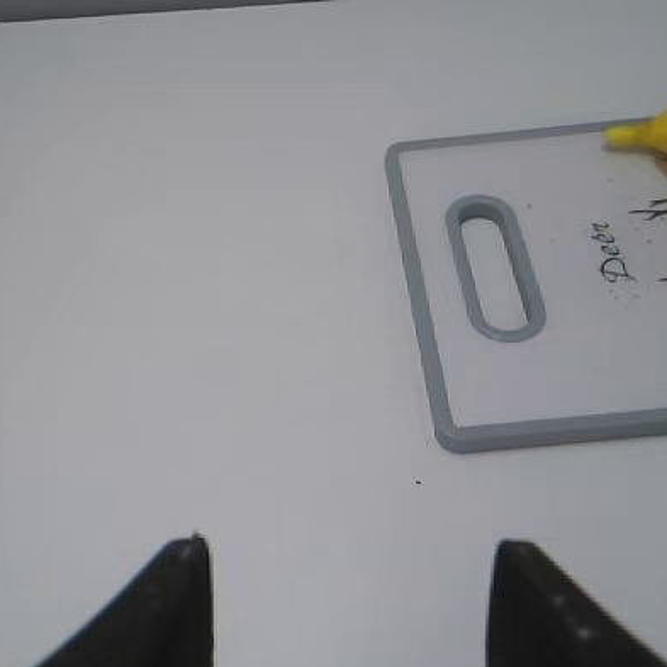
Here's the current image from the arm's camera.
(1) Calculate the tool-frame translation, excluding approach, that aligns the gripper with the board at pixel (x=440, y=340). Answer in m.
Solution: The gripper should go 0.051 metres to the right and 0.057 metres down.
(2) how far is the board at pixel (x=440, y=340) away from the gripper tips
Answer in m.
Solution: It measures 0.318 metres.
